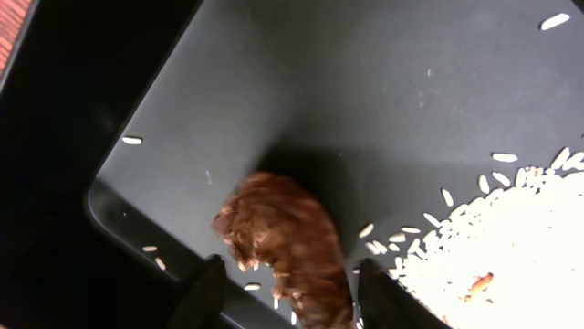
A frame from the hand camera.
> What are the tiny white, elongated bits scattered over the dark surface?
They look like grains of rice.
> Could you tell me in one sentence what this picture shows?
A lumpy brown object sits on a dark tray near the dark tips of a gripper, with white rice scattered around and heaped at the right.
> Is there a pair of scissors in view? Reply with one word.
No
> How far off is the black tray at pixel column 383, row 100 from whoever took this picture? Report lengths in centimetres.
9.3
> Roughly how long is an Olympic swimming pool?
50 metres
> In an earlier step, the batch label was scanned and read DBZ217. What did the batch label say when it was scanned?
It read DBZ217.
